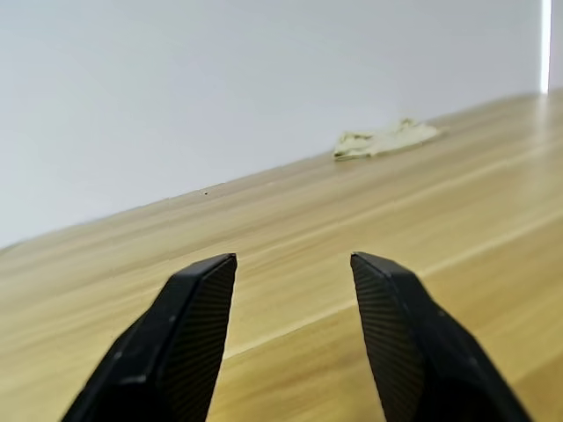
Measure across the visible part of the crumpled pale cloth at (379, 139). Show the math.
Physical size ≈ 22.7 cm
Endpoints: (334, 150), (435, 127)
Apparent size = √((435 - 334)² + (150 - 127)²) = 104 px
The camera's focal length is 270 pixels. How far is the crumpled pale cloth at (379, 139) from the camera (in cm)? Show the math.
Depth = focal length × physical size / apparent size = 270 × 22.7 / 104 = 58.9 cm
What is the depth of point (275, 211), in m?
0.392
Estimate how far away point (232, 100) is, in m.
0.584
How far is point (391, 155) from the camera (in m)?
0.523
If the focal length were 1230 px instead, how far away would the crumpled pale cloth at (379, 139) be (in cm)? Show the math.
Depth = focal length × physical size / apparent size = 1230 × 22.7 / 104 = 268.5 cm
